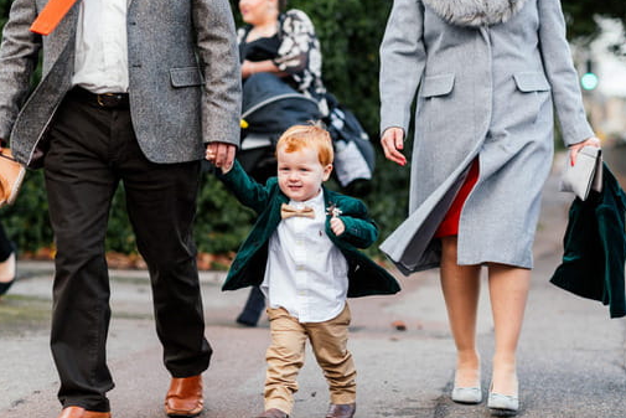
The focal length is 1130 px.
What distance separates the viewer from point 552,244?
12.1 metres

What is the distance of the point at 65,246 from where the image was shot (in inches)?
154

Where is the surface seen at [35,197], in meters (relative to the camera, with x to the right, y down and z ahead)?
(-2.27, -0.09, 9.23)

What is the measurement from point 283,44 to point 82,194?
2609mm

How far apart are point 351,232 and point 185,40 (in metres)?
0.93

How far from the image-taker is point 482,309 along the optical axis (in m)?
7.55

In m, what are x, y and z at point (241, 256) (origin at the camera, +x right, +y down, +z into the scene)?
(-0.27, 0.18, 4.20)

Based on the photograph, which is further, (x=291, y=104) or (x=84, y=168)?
(x=291, y=104)

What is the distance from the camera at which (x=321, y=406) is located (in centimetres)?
454

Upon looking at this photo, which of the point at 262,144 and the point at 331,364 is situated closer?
the point at 331,364

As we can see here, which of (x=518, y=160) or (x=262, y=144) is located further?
(x=262, y=144)

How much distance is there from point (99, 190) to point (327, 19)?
19.0ft

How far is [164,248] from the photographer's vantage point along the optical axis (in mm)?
4129

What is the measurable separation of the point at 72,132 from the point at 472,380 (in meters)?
1.91

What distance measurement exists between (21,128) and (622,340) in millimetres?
3785

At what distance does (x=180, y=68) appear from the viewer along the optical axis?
4.09m

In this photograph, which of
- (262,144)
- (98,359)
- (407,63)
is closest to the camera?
(98,359)

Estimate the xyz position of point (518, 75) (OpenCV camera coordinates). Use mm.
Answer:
(826, -538, 4515)

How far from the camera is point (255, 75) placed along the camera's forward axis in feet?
20.5

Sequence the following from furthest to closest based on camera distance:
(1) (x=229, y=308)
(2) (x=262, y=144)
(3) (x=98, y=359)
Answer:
(1) (x=229, y=308), (2) (x=262, y=144), (3) (x=98, y=359)

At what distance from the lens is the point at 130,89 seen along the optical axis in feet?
12.9

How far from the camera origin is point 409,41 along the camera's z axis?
15.3 feet

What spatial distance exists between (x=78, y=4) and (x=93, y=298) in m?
1.03
